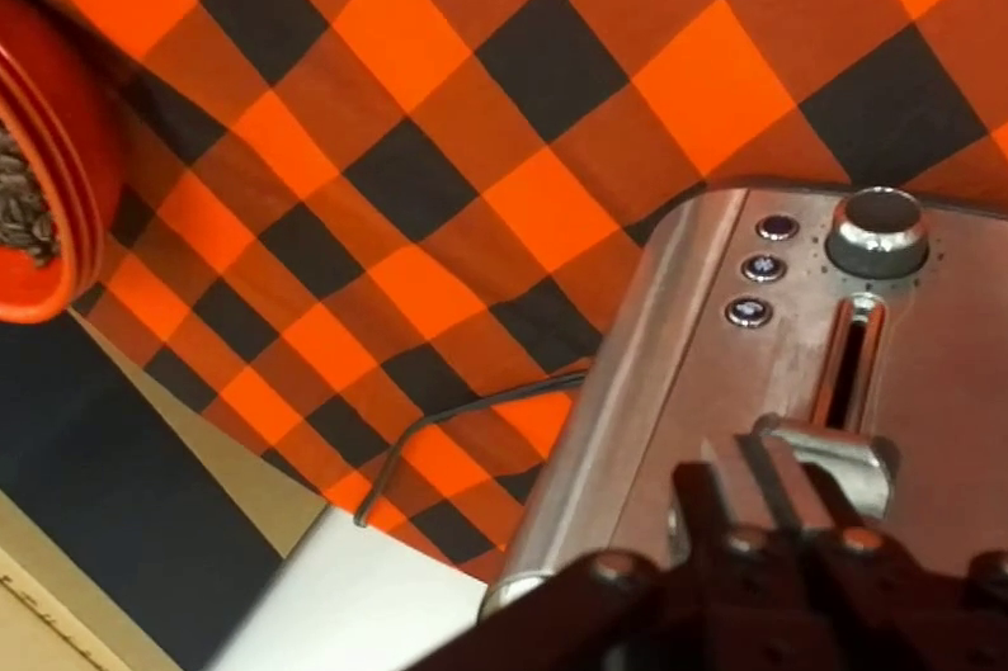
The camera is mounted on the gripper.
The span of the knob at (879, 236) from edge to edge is 2.6 centimeters.
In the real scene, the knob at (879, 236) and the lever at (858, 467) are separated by 8.1 centimeters, point to point.
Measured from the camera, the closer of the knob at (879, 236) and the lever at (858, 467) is the lever.
